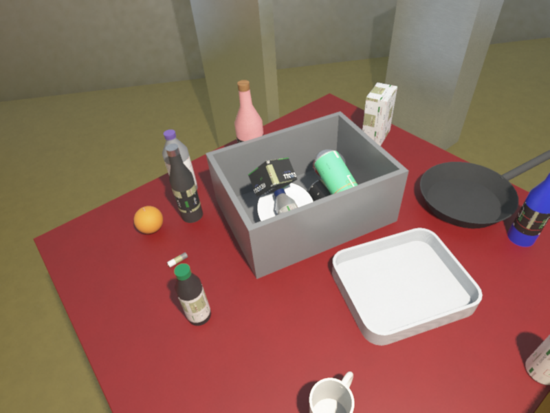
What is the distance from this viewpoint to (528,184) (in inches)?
93.64

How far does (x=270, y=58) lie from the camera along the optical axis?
1822mm

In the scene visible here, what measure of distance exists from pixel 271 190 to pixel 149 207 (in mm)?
331

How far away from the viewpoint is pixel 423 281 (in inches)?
34.48

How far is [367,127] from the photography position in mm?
1225

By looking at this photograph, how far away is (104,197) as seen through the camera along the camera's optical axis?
253.6 cm

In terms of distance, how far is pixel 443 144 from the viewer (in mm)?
2594

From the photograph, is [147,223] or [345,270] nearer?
[345,270]

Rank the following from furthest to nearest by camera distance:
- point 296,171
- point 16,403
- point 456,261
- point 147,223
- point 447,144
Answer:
point 447,144, point 16,403, point 296,171, point 147,223, point 456,261

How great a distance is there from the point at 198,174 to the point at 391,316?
702 millimetres

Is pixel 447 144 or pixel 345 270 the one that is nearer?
pixel 345 270

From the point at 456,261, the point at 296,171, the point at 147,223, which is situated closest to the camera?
the point at 456,261

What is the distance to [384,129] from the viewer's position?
48.29 inches

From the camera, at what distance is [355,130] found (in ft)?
3.361

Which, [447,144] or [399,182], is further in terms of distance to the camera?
[447,144]

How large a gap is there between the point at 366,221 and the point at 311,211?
0.190 meters

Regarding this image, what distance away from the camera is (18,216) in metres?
2.455

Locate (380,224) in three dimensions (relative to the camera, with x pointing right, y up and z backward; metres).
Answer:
(0.271, -0.047, -0.991)

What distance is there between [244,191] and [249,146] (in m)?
0.147

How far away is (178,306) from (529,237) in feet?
2.721

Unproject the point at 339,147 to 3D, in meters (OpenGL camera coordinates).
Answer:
(0.192, 0.173, -1.140)

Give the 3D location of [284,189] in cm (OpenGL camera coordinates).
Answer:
(2.3, 4.3, -97.5)

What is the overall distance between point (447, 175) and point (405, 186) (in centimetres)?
12.2
